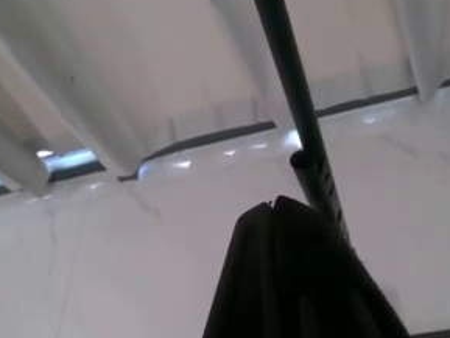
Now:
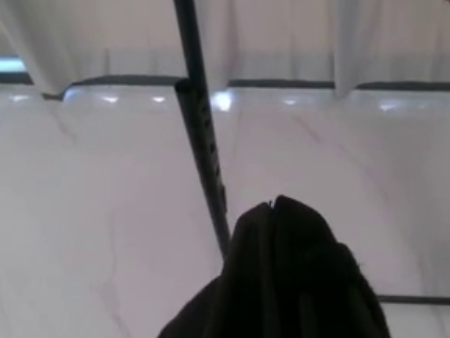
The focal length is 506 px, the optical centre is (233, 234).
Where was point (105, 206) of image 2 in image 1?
[205, 278]
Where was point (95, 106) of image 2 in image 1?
[170, 176]
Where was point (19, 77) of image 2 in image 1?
[91, 166]
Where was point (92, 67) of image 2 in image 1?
[159, 139]
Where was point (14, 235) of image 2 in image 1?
[123, 329]
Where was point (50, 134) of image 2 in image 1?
[134, 216]
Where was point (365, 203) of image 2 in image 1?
out of view
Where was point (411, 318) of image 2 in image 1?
out of view
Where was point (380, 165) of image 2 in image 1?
out of view
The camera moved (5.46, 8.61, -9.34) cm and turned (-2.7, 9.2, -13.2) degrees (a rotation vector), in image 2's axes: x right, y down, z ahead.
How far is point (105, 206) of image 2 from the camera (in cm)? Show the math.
Same point in image 1: (205, 278)
Lens distortion: small
With the camera's turn undone = (205, 278) rotated by (2.7, -9.2, 13.2) degrees = (116, 238)
Parallax in y = 238 − 206 = 32 px
Pixels from centre = 238 − 234 = 4 px
Depth = (focal length × move down − pixels from centre × move ahead) / parallax = (506 × 8.61 − 4 × (-9.34)) / 32 = (4356.66 − (-37.36)) / 32 = 4394.02 / 32 = 137.3 cm
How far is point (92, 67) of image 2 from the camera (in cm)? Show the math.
Same point in image 1: (159, 139)
Lens distortion: small
With the camera's turn undone = (159, 139) rotated by (2.7, -9.2, 13.2) degrees = (101, 86)
Parallax in y = 86 − 67 = 19 px
Pixels from centre = 86 − 234 = -148 px
Depth = (focal length × move down − pixels from centre × move ahead) / parallax = (506 × 8.61 − (-148) × (-9.34)) / 19 = (4356.66 − 1382.32) / 19 = 2974.34 / 19 = 156.5 cm
